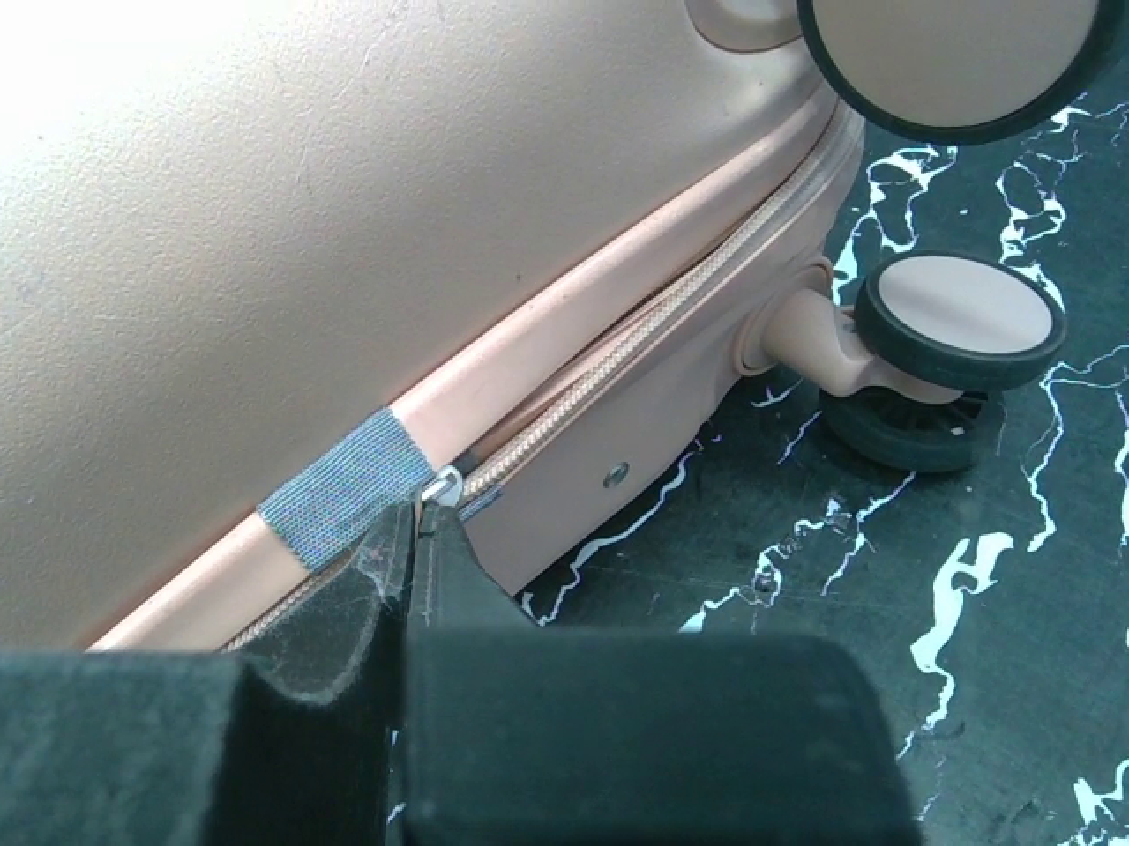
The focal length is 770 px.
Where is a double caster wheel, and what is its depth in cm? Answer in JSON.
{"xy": [958, 321], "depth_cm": 21.9}
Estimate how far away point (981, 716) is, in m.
0.210
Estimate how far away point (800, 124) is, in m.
0.172
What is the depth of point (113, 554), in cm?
12.9
